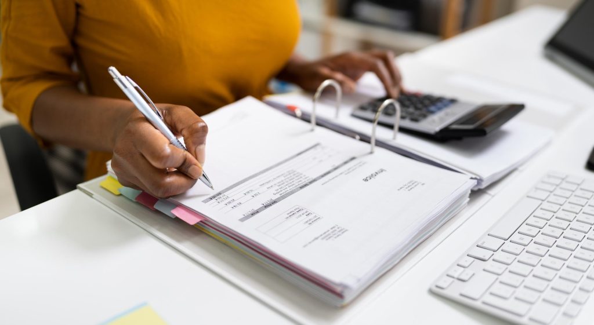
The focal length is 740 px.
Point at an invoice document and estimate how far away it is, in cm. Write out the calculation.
Position in the image: (317, 197)
Opposite edges: (205, 166), (435, 227)
Size in pixels = √((435 − 205)² + (227 − 166)²) = 238 px
Real size ≈ 20.2 cm
Depth = focal length × real size / size in pixels = 740 × 20.2 / 238 = 62.8 cm
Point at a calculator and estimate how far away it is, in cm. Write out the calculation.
Position in the image: (439, 116)
Opposite edges: (352, 112), (519, 112)
Size in pixels = 519 − 352 = 167 px
Real size ≈ 17.8 cm
Depth = focal length × real size / size in pixels = 740 × 17.8 / 167 = 78.9 cm
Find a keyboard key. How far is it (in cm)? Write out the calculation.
Position in the image: (514, 218)
Opposite edges: (493, 236), (536, 199)
Size in pixels = √((536 − 493)² + (236 − 199)²) = 57 px
Real size ≈ 4.9 cm
Depth = focal length × real size / size in pixels = 740 × 4.9 / 57 = 63.6 cm
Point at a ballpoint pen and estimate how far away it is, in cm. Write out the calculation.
Position in the image: (149, 110)
Opposite edges: (109, 66), (213, 189)
Size in pixels = √((213 − 109)² + (189 − 66)²) = 161 px
Real size ≈ 13.2 cm
Depth = focal length × real size / size in pixels = 740 × 13.2 / 161 = 60.7 cm
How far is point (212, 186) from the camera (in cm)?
63.4
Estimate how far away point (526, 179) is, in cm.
73.0
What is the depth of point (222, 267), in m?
0.584
